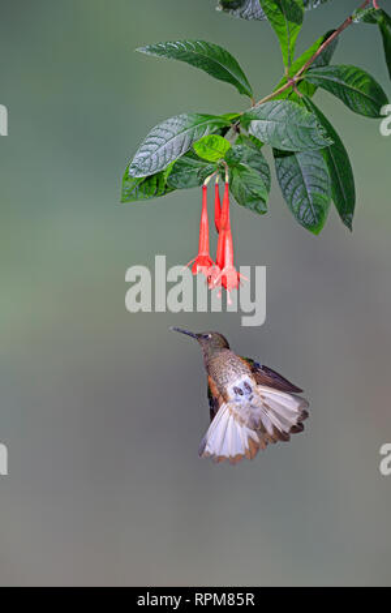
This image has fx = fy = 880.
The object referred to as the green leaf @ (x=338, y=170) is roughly 7.4 centimetres long.
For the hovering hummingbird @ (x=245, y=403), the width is 6.5 centimetres.
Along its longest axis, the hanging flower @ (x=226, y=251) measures 5.9 centimetres.
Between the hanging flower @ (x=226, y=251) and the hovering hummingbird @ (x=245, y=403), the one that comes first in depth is the hanging flower.
